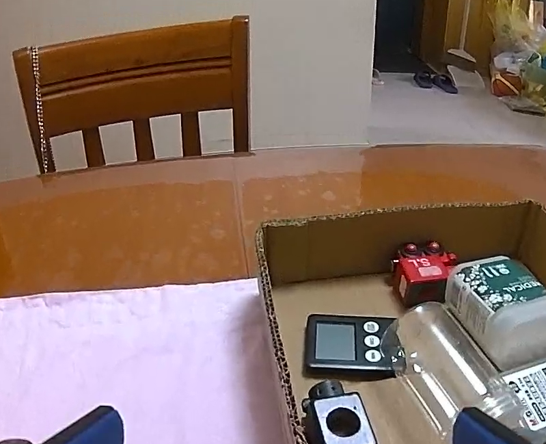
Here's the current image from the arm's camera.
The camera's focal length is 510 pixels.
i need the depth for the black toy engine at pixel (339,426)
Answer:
Looks like 24.2 cm.
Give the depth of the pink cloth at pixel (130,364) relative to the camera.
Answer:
It's roughly 35.3 cm from the lens.
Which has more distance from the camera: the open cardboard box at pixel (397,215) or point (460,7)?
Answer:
Farther: point (460,7)
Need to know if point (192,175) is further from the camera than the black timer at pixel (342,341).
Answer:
Yep.
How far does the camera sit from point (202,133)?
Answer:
Roughly 219.0 cm from the viewpoint.
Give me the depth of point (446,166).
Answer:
Somewhere near 61.8 cm.
